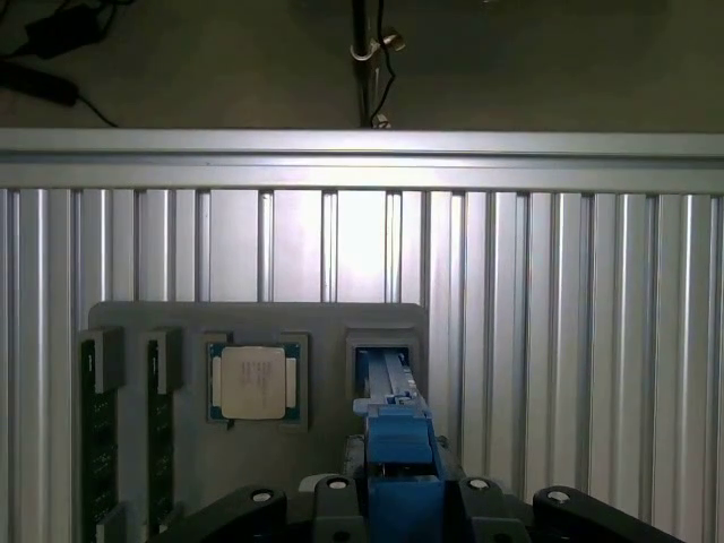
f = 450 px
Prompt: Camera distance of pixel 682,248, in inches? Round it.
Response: 11 inches

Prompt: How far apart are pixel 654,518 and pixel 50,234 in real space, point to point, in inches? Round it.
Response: 16 inches

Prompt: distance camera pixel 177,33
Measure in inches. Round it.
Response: 44 inches

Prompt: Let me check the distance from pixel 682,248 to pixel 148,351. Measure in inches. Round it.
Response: 13 inches

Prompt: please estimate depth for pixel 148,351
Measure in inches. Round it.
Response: 10 inches

